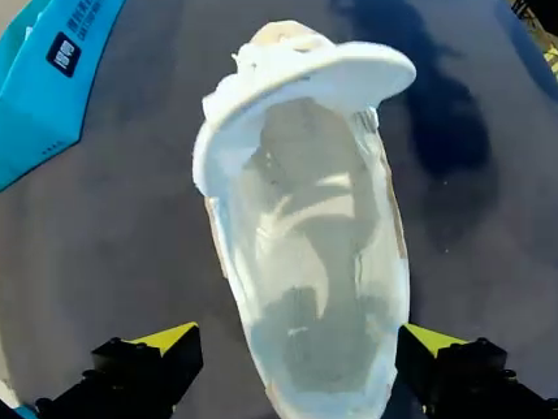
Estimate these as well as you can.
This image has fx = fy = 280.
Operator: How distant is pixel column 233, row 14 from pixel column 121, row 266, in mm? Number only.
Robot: 312
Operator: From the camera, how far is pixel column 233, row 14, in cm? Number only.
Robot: 27.6
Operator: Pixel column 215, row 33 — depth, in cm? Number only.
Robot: 27.3
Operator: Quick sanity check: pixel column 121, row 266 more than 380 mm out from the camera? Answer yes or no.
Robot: no
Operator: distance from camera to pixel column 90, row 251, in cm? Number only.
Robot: 24.7
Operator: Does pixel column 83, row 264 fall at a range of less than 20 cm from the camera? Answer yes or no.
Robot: no
